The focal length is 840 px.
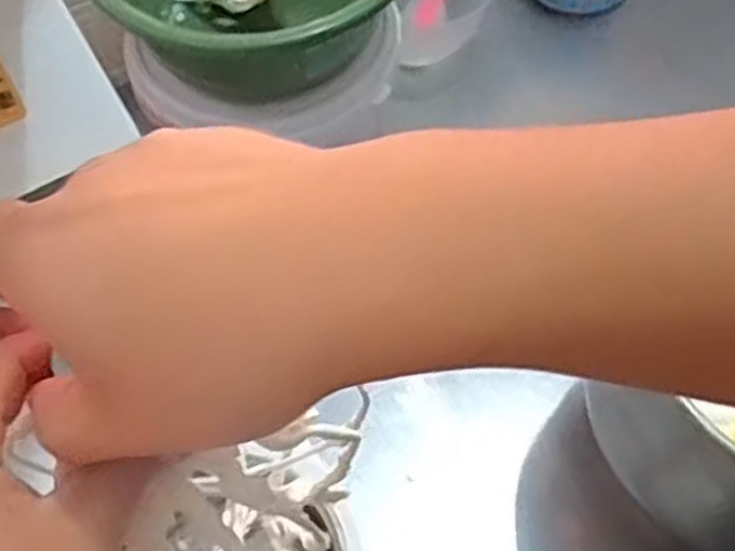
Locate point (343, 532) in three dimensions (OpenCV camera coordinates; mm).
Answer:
(-15, 165, 525)

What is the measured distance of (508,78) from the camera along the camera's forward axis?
89.4 cm

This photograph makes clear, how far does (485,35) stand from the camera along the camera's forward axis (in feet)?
2.897

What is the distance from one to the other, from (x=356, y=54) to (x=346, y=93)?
2.9 centimetres

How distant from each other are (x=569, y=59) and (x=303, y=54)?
323 mm

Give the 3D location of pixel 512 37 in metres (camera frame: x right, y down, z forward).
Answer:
(0.140, -0.232, 0.871)

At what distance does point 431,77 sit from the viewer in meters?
0.800

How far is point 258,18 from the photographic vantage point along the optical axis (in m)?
0.659

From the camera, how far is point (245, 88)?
2.078 feet

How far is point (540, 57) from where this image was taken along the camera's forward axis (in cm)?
86.8

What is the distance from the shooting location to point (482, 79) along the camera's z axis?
903 mm

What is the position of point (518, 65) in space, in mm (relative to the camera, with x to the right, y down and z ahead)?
(149, -208, 884)

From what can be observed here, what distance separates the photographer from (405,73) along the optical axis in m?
0.783

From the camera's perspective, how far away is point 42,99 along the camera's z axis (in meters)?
0.414
